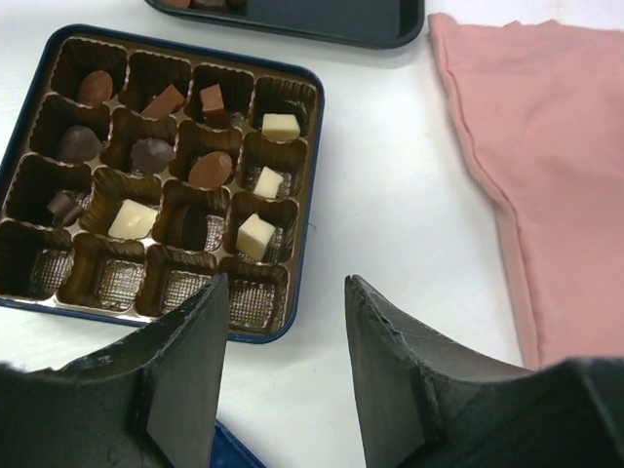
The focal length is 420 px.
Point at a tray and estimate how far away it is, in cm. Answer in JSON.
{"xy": [44, 267], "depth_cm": 27.6}
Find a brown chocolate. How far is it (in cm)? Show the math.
Position in the image: (96, 90)
Endpoints: (79, 88), (112, 88)
Apparent size = 112 - 79 = 33 px
True size ≈ 2.4 cm
Distance from the camera = focal length × true size / apparent size = 420 × 2.4 / 33 = 30.5 cm
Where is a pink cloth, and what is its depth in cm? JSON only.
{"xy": [577, 101], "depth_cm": 33.8}
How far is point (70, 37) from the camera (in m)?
0.273
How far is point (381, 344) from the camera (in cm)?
8.7
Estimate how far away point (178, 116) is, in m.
0.270
